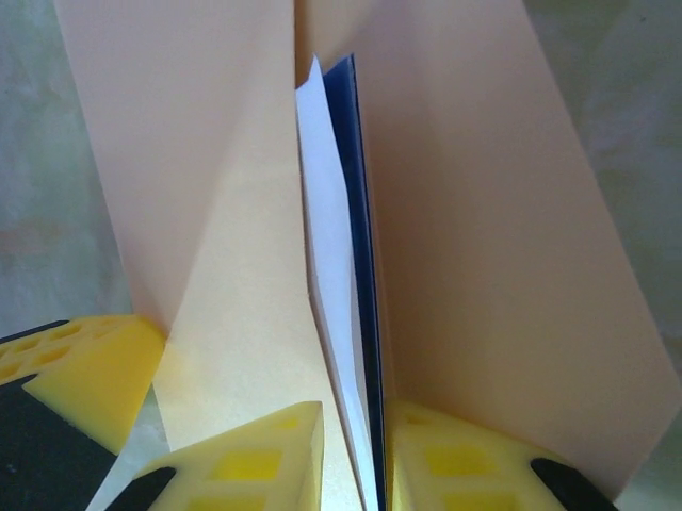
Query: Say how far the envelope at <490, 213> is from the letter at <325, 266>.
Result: ~3.6 cm
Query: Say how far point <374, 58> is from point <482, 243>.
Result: ~4.3 cm
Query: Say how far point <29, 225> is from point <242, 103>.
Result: ~14.8 cm
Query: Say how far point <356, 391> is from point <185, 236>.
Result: ~7.4 cm
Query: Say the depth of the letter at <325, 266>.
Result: Estimated at 9.2 cm.
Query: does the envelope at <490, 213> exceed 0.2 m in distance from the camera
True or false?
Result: False.
